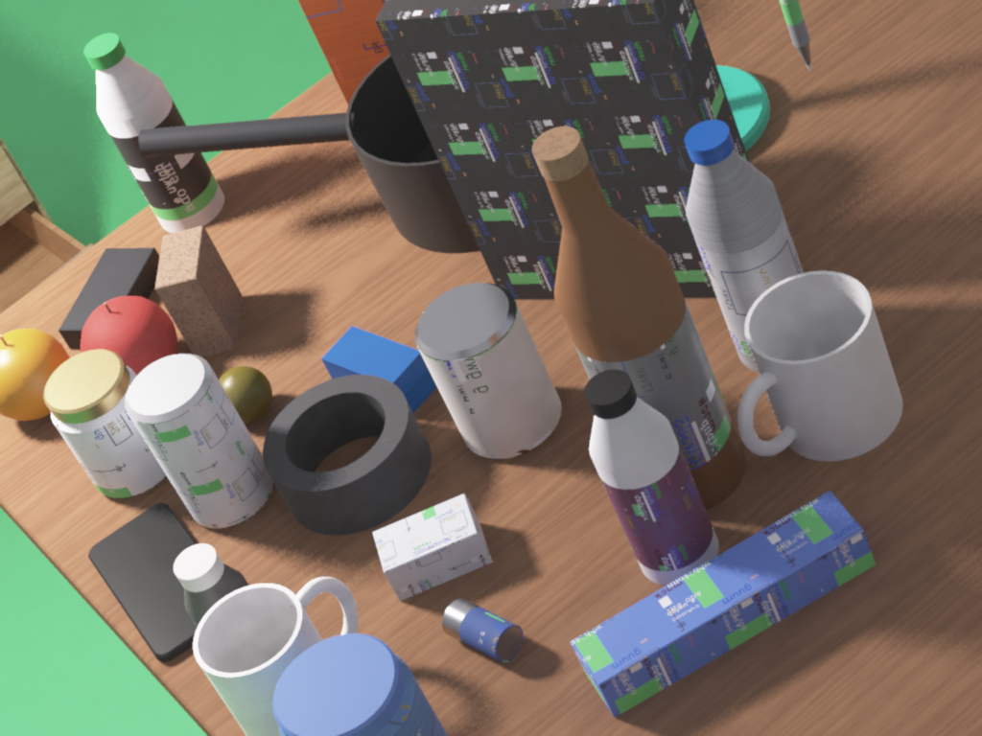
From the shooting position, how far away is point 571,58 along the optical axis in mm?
1655

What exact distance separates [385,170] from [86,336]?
0.26 m

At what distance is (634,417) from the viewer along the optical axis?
1.53 m

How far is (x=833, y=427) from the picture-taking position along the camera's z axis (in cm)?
161.8

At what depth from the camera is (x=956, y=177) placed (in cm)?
179.4

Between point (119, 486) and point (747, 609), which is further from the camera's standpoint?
point (119, 486)

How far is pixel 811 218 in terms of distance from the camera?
1.81 meters

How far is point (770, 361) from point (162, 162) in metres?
0.63

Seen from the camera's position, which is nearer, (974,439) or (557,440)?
(974,439)

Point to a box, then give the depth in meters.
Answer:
(549, 80), 1.677 meters

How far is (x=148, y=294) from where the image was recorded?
6.592 ft

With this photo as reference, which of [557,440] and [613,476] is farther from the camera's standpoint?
[557,440]

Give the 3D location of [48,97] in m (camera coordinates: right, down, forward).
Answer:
(-0.694, -0.425, 3.884)

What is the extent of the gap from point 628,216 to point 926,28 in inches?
13.17

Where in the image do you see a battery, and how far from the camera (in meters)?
(482, 630), 1.605 meters

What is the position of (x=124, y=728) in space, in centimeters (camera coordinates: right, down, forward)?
(-42.6, 41.9, 287.9)

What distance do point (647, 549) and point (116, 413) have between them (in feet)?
1.42

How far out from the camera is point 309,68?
370.1 cm

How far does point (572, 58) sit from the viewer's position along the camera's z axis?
1.66 metres
